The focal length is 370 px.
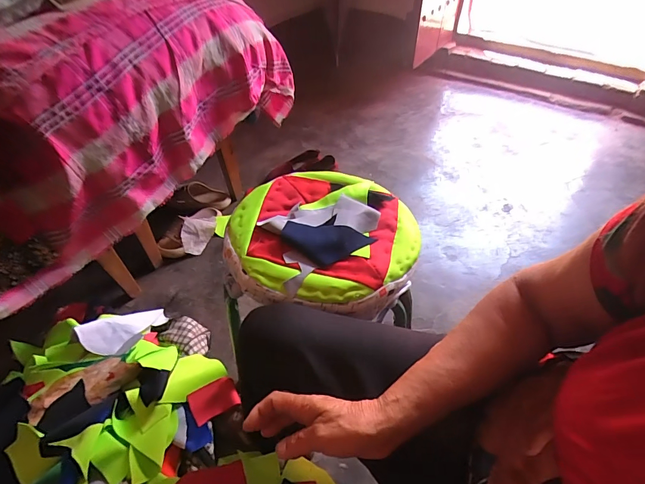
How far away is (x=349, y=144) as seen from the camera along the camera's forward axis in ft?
5.419

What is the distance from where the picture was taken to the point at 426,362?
364 mm

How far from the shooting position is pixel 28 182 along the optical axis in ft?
2.106

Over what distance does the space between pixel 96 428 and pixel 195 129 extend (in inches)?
24.38

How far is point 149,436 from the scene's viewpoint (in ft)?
2.115

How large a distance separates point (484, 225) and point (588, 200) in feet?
1.335

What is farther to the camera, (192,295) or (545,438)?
(192,295)

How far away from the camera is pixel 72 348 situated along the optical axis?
0.735 m

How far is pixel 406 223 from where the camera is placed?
58.5 centimetres

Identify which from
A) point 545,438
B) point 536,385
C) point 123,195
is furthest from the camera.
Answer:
point 123,195

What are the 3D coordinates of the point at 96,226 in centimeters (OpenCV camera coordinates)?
(-46.1, -3.2, 74.9)

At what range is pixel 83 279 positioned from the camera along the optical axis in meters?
0.979

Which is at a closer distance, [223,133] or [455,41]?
[223,133]

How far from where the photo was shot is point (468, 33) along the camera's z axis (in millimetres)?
1985

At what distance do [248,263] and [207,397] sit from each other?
0.385 meters

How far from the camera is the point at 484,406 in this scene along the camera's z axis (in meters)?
0.378

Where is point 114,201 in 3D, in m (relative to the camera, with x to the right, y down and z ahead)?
(-0.418, -0.081, 0.740)

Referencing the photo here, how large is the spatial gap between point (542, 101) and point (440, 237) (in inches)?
43.81

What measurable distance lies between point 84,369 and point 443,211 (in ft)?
3.596

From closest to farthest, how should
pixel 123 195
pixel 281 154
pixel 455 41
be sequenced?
pixel 123 195, pixel 281 154, pixel 455 41

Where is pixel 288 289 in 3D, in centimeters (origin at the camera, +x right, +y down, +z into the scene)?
(-4.6, 6.4, 49.3)

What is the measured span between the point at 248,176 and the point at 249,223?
1.071 meters
